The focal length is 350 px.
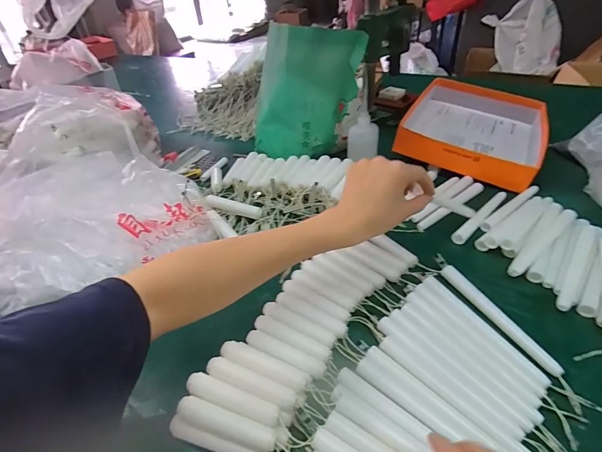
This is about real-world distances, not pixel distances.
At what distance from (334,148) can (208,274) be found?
452mm

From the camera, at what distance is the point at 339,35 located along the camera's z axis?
1.793 feet

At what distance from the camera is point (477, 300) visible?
0.403 meters

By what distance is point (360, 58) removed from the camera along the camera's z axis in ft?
2.097

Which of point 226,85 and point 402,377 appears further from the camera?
point 226,85

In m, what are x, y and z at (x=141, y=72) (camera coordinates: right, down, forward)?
(-0.699, -0.676, 1.534)

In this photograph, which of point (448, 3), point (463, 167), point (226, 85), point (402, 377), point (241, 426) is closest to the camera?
point (241, 426)

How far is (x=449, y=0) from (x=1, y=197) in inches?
85.47

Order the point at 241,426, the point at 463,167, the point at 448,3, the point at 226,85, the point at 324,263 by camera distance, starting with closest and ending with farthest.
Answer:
the point at 241,426
the point at 324,263
the point at 463,167
the point at 226,85
the point at 448,3

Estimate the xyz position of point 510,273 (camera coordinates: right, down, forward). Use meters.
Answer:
(0.259, 0.059, 0.433)

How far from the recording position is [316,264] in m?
0.455

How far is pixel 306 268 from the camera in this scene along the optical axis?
0.451m

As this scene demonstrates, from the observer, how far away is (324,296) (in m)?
0.417

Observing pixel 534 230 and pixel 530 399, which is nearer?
pixel 530 399

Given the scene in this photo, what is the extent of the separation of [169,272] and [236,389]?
122mm

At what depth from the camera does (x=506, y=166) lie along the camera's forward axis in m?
0.546

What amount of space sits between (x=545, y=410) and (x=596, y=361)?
8.6 centimetres

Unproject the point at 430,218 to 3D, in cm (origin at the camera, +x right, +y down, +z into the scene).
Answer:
(19.5, -1.2, 52.8)

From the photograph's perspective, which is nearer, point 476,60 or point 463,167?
point 463,167

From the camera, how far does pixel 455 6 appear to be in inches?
73.01

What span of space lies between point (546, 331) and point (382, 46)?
615 millimetres

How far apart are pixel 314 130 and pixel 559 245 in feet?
1.376

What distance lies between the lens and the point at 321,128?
2.128ft
